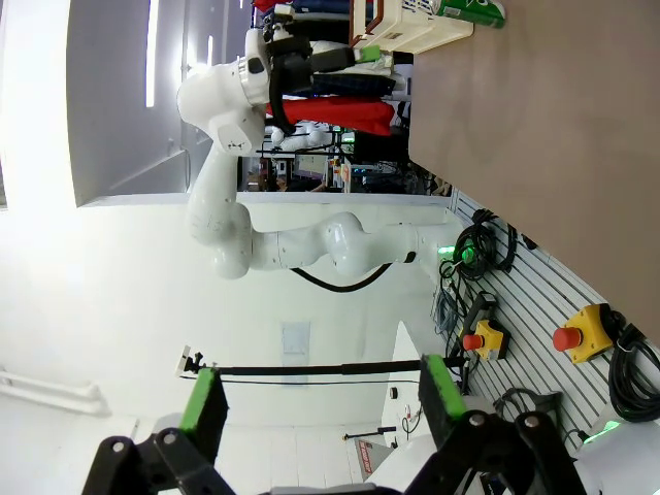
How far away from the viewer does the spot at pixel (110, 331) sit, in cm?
205.3
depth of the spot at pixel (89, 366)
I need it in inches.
85.2
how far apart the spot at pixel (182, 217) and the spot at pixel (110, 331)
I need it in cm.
96.1
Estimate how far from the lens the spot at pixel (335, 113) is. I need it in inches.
80.0
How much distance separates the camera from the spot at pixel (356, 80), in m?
1.924
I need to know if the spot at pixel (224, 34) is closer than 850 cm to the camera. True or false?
true
